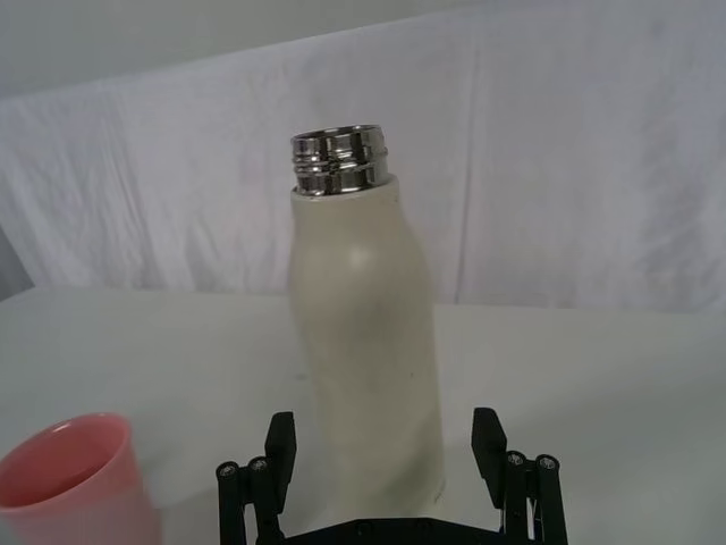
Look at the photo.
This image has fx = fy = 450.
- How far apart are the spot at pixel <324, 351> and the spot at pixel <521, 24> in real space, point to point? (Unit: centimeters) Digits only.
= 41.8
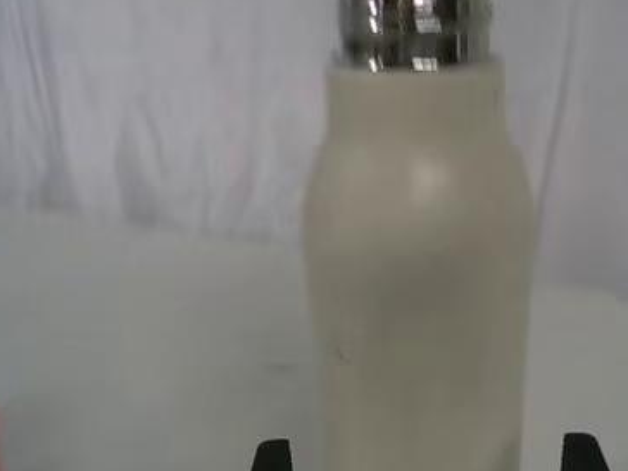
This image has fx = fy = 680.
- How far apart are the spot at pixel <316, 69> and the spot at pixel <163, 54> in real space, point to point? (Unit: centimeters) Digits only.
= 16.1
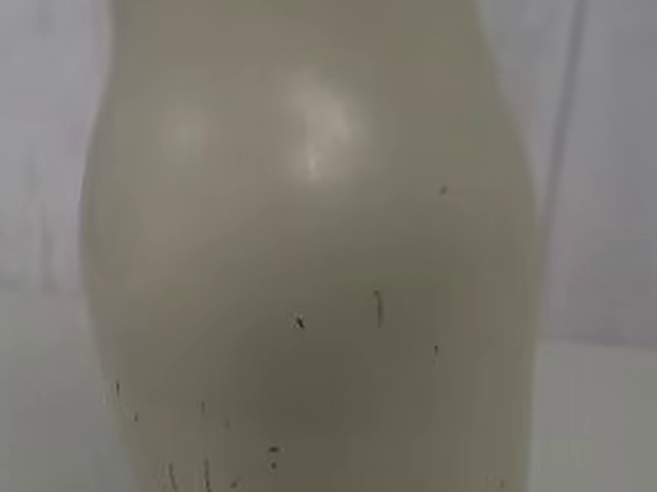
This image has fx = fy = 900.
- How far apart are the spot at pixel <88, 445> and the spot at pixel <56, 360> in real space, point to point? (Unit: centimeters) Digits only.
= 9.0
